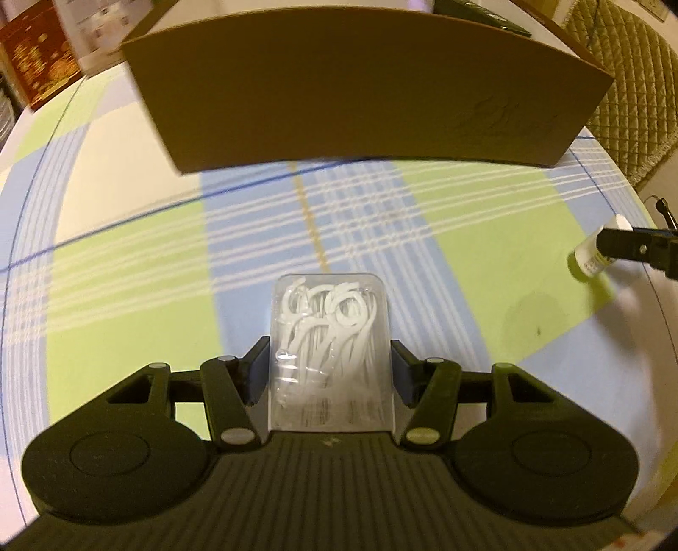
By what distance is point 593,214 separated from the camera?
0.215 m

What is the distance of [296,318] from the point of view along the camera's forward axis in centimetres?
14.0

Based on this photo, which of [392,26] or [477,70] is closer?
[392,26]

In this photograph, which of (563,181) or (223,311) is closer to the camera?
(223,311)

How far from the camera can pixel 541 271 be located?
18.9 cm

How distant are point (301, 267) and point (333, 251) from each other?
0.023 m

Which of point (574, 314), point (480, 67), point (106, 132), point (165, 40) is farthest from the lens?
point (106, 132)

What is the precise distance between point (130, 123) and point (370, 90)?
243 millimetres

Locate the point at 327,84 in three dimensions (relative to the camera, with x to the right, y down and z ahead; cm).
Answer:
(-0.2, -10.7, 16.0)

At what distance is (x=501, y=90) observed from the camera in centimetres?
16.1

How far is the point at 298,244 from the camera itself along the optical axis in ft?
0.637

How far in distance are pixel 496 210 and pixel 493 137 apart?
0.057m

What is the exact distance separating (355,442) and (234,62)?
178mm

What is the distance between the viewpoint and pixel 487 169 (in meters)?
0.228

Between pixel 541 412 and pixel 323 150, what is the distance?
203 millimetres

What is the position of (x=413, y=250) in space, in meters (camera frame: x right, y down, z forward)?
(0.052, -0.012, 0.194)

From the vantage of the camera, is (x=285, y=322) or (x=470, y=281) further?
(x=470, y=281)

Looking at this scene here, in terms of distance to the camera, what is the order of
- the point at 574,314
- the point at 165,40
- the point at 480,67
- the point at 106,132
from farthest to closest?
the point at 106,132
the point at 574,314
the point at 480,67
the point at 165,40

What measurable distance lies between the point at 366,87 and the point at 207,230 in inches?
5.33

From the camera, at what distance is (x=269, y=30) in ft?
0.404

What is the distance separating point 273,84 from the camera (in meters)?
0.157

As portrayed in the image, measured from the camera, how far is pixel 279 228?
199 mm

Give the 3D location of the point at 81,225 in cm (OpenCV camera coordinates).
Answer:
(-20.4, -3.7, 19.7)
